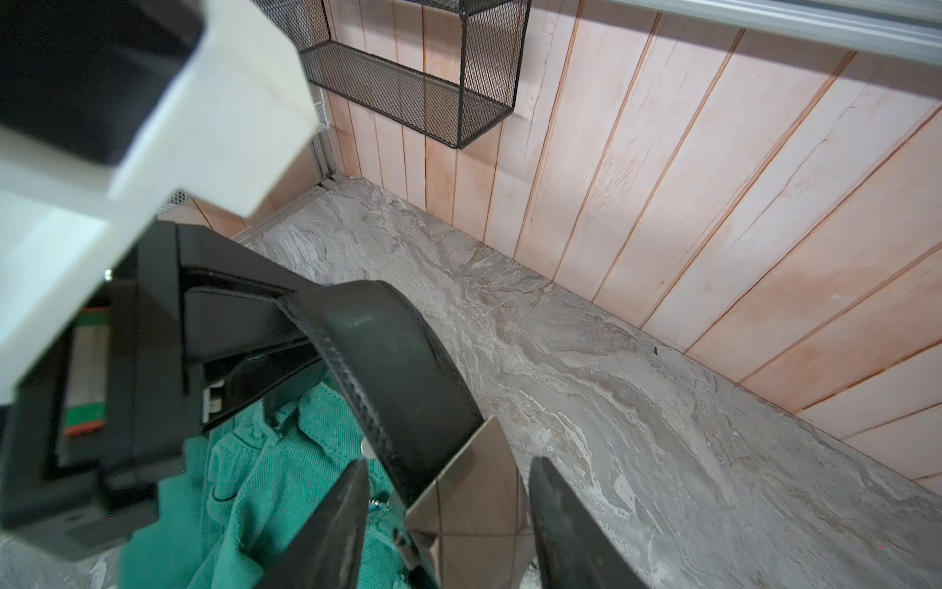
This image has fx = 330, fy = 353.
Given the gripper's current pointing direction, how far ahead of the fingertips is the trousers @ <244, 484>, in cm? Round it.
Estimated 16 centimeters.
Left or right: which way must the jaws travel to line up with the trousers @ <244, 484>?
Easy: left.
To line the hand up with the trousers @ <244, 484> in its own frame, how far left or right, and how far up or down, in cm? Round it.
You'd move 22 centimeters left and 24 centimeters down.
